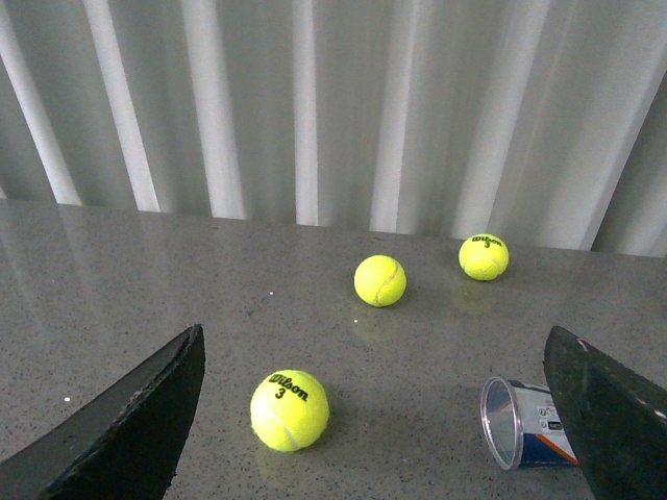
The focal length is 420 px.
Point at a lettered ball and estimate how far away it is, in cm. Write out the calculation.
Location: (483, 254)
Edge pixels: (465, 270), (503, 243)
Apparent size = sqrt((503 - 465)^2 + (270 - 243)^2) = 47 px
Physical size ≈ 6.7 cm
Depth = focal length * physical size / apparent size = 420 * 6.7 / 47 = 59.9 cm
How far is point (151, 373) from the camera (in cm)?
7.9
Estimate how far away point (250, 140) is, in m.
0.67
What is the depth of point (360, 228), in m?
0.74
